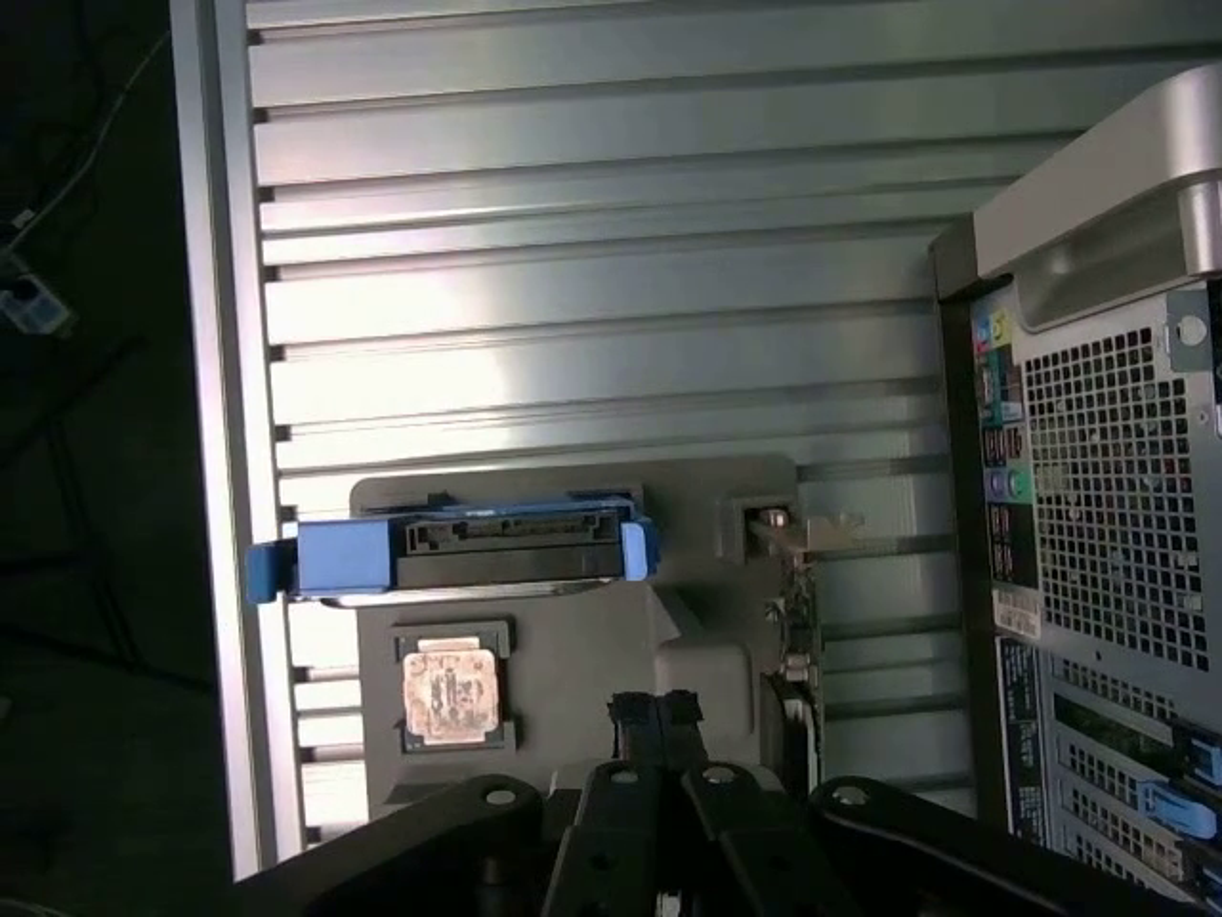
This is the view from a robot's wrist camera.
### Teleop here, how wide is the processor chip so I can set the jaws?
4.3 centimeters

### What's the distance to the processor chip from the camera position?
34.6 centimeters

